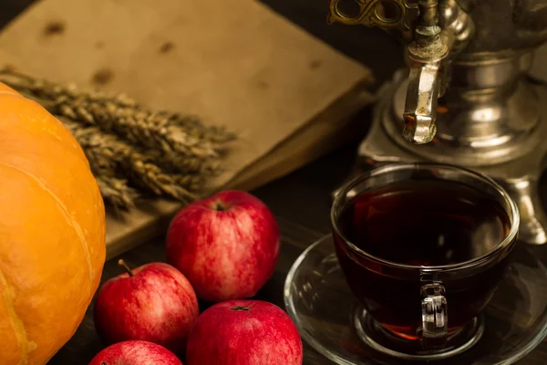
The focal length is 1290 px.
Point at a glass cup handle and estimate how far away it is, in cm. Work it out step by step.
Location: (434, 316)
Edges: (434, 281), (435, 349)
Apparent size = √((435 − 434)² + (349 − 281)²) = 68 px
Real size ≈ 3.2 cm
Depth = focal length × real size ÷ apparent size = 1290 × 3.2 ÷ 68 = 60.7 cm
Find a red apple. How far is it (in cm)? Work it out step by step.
Location: (224, 245)
Edges: (167, 251), (279, 240)
Apparent size = √((279 − 167)² + (251 − 240)²) = 113 px
Real size ≈ 5.9 cm
Depth = focal length × real size ÷ apparent size = 1290 × 5.9 ÷ 113 = 67.4 cm
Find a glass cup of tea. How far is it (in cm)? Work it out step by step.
Location: (422, 255)
Edges: (417, 357), (428, 163)
Apparent size = √((428 − 417)² + (357 − 163)²) = 194 px
Real size ≈ 9.8 cm
Depth = focal length × real size ÷ apparent size = 1290 × 9.8 ÷ 194 = 65.2 cm
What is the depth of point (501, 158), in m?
0.73
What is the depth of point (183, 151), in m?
0.76
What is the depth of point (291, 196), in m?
0.78
